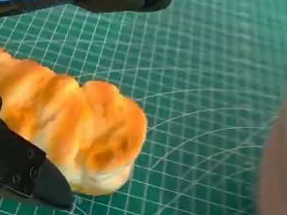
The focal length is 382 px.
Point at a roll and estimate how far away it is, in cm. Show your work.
Pixel: (68, 118)
Edges: (16, 58), (131, 173)
Apparent size = √((131 - 16)² + (173 - 58)²) = 163 px
Physical size ≈ 9.0 cm
Depth = focal length × physical size / apparent size = 382 × 9.0 / 163 = 21.1 cm
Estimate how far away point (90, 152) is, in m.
0.193
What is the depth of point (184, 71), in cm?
28.3
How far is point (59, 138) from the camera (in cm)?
19.2
